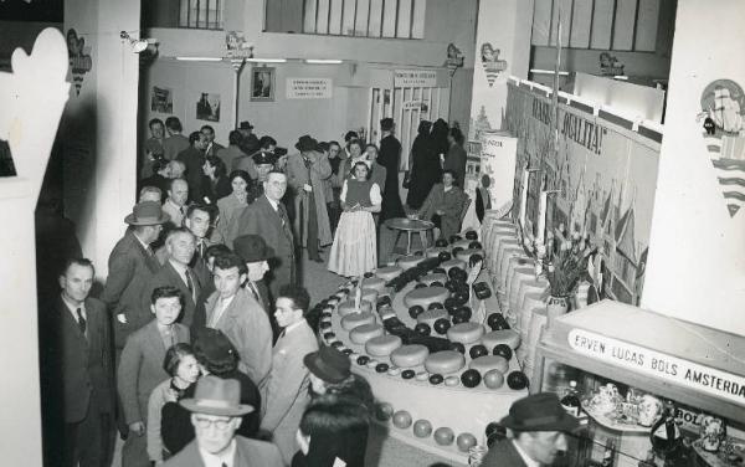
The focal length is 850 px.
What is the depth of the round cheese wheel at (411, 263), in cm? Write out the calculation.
Edge pixels: (398, 266), (421, 256)
Actual size ≈ 28.7 cm
Apparent size = √((421 − 398)² + (266 − 256)²) = 25 px
Depth = focal length × actual size ÷ apparent size = 850 × 28.7 ÷ 25 = 975.8 cm
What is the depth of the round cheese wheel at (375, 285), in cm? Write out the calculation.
Edge pixels: (363, 284), (385, 284)
Actual size ≈ 23.1 cm
Apparent size = 385 − 363 = 22 px
Depth = focal length × actual size ÷ apparent size = 850 × 23.1 ÷ 22 = 892.5 cm
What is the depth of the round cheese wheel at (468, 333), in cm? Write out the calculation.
Edge pixels: (446, 336), (484, 331)
Actual size ≈ 33.1 cm
Apparent size = √((484 − 446)² + (336 − 331)²) = 38 px
Depth = focal length × actual size ÷ apparent size = 850 × 33.1 ÷ 38 = 740.4 cm
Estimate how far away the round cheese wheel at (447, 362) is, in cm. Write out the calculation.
Edge pixels: (424, 366), (465, 359)
Actual size ≈ 33.3 cm
Apparent size = √((465 − 424)² + (366 − 359)²) = 42 px
Depth = focal length × actual size ÷ apparent size = 850 × 33.3 ÷ 42 = 673.9 cm
